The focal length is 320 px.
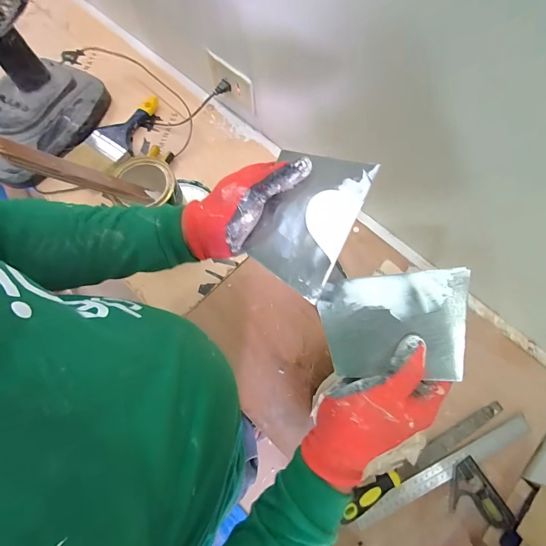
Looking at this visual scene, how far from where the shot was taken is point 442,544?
1.515 feet

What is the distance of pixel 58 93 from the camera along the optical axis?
70.2cm

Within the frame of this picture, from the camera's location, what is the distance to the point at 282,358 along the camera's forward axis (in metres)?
0.55

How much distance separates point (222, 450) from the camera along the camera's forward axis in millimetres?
352

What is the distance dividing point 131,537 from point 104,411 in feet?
0.25

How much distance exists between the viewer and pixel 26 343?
20.1 cm

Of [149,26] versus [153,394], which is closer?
[153,394]

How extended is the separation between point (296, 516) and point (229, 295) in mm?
369

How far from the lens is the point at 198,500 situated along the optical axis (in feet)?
1.01

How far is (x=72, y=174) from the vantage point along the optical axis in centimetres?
42.3

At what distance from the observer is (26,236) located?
0.32 meters

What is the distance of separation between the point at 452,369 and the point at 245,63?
2.012 feet

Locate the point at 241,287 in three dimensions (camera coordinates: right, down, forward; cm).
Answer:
(-5.8, 2.6, 59.5)

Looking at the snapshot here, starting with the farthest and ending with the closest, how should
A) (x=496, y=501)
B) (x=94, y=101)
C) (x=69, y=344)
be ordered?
(x=94, y=101)
(x=496, y=501)
(x=69, y=344)

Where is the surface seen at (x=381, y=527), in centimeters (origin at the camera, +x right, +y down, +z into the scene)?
(15.9, 37.3, 47.4)

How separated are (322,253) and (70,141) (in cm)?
67.1

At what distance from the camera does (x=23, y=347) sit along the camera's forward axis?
198 mm

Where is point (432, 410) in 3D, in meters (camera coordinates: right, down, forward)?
(0.142, 0.122, 0.288)

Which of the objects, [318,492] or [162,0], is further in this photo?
[162,0]

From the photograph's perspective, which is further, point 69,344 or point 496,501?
point 496,501

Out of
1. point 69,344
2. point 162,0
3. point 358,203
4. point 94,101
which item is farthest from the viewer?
point 162,0

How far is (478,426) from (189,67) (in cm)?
117.4

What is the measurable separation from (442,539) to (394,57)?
2.291ft
